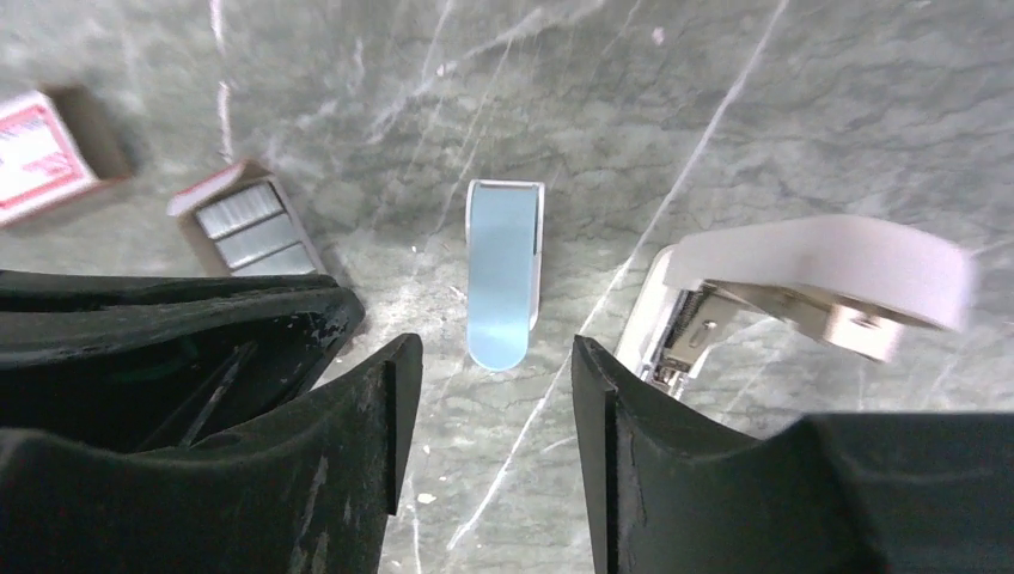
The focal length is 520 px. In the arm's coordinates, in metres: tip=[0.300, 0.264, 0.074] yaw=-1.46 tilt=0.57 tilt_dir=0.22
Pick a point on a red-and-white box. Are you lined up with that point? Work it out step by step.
Red-and-white box: pixel (61, 154)
Going straight down, the gripper lands at: (506, 312)
Error right in the image: about -0.167 m
Error up in the image: about 0.052 m
Image right, in the arm's axes = (cos(yaw), sin(yaw)) = (cos(-1.46), sin(-1.46)) = (0.111, -0.994)
Image up, in the arm's axes = (-sin(yaw), cos(yaw)) = (0.994, 0.111)
Move = error right * image right + error up * image up = -0.167 * (0.111, -0.994) + 0.052 * (0.994, 0.111) = (0.033, 0.172) m
New position = tip + move = (0.300, 0.264) + (0.033, 0.172) = (0.333, 0.436) m
Length of the move = sqrt(0.033^2 + 0.172^2) = 0.175 m
Lined up (within 0.02 m)? 0.175 >= 0.02, so no
